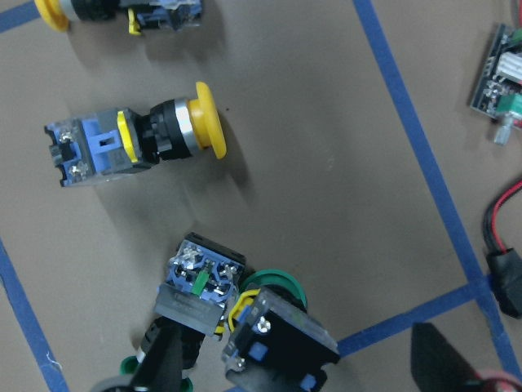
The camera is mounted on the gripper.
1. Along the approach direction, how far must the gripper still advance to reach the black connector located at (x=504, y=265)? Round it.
0.05 m along the approach axis.
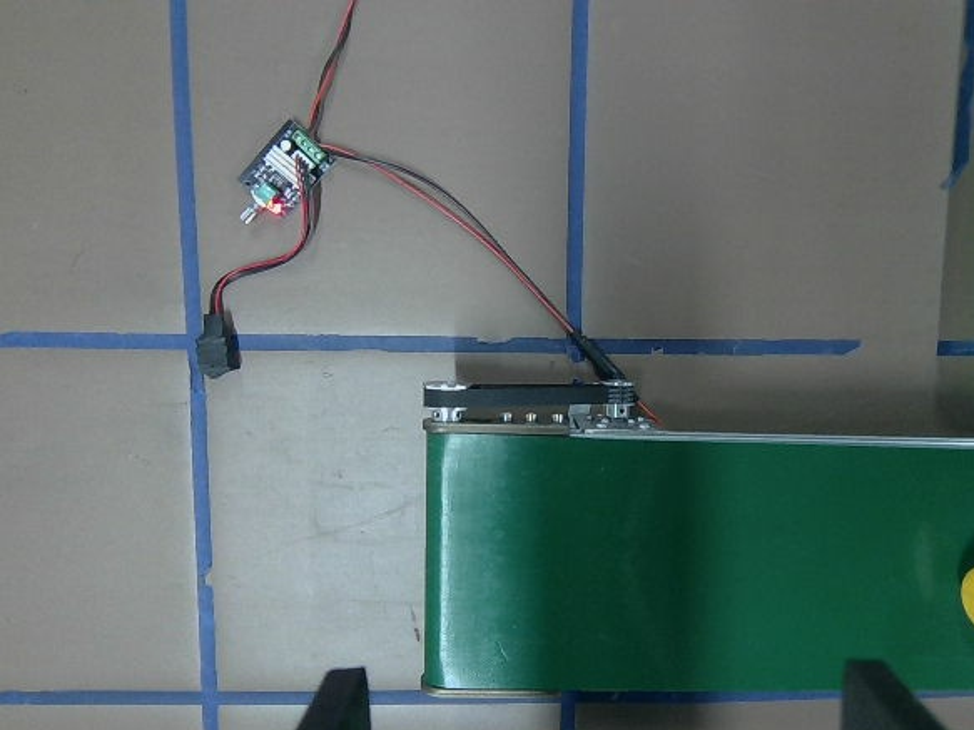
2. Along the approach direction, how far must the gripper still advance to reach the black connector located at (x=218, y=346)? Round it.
0.32 m along the approach axis.
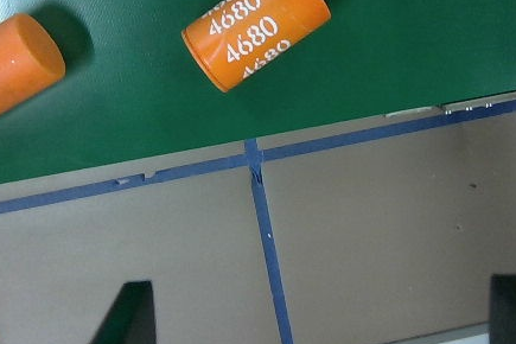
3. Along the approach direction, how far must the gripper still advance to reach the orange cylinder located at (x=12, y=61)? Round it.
0.17 m along the approach axis.
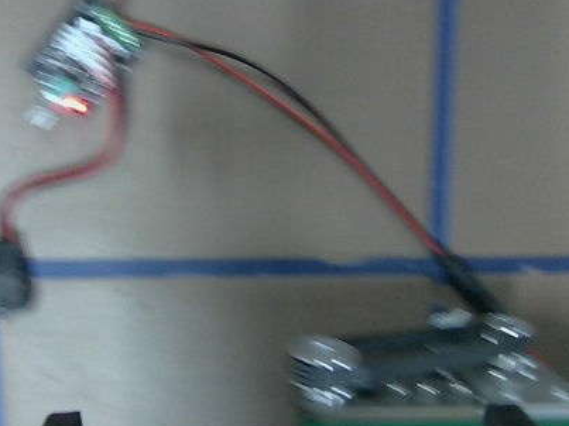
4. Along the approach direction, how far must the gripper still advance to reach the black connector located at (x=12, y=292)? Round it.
0.16 m along the approach axis.
